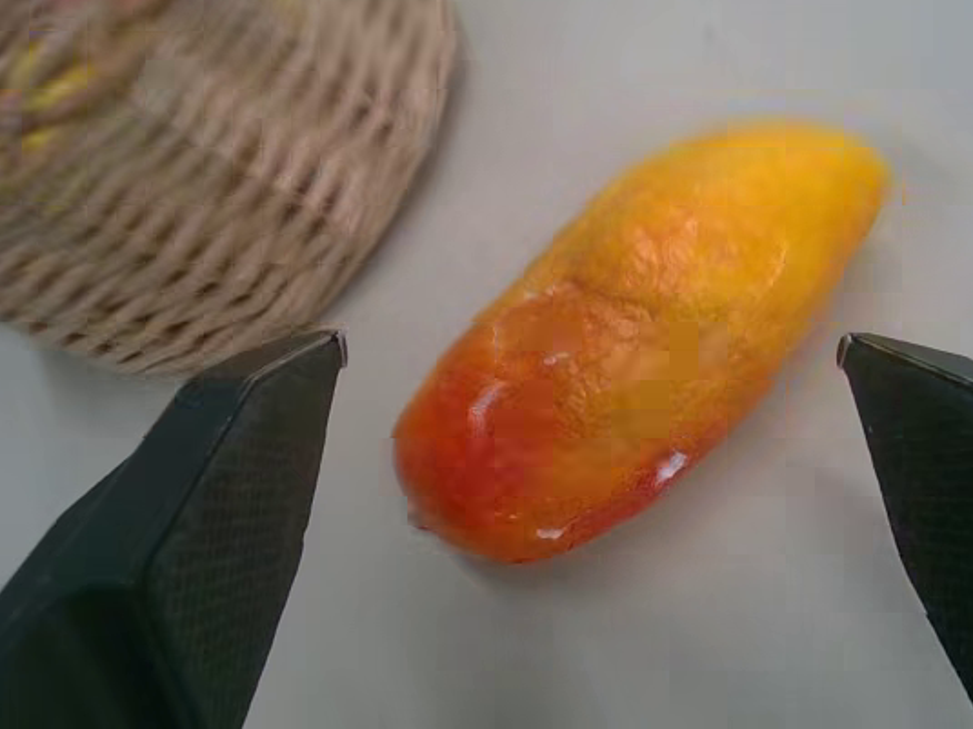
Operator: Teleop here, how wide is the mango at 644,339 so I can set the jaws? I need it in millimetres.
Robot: 53 mm
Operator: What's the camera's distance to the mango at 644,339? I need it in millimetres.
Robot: 128 mm
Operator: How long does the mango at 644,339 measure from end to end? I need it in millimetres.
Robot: 110 mm
